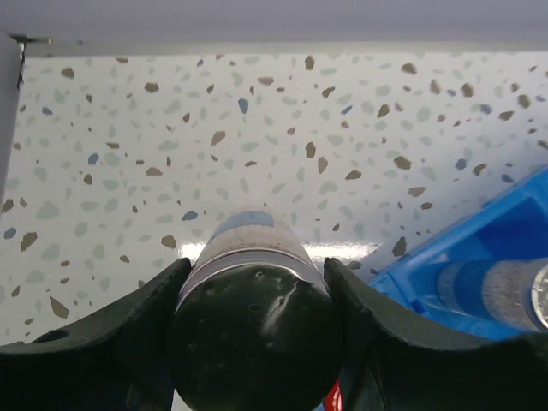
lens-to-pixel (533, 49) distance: 16.9 inches
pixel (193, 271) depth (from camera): 4.6 inches
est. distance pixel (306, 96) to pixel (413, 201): 7.3 inches
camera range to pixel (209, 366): 3.8 inches
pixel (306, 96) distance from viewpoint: 16.7 inches
